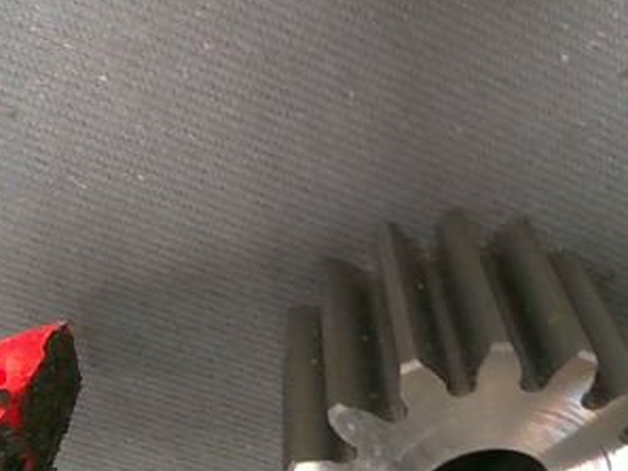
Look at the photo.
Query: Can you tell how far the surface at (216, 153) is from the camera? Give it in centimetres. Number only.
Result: 9.4
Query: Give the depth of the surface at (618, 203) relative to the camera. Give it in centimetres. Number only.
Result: 10.1
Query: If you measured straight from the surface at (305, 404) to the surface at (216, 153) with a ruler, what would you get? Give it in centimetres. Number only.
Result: 2.9
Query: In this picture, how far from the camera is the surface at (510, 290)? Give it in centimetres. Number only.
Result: 9.3
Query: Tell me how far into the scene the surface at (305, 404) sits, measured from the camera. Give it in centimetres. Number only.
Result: 8.7
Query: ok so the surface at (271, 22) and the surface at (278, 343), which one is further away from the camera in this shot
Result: surface at (278, 343)
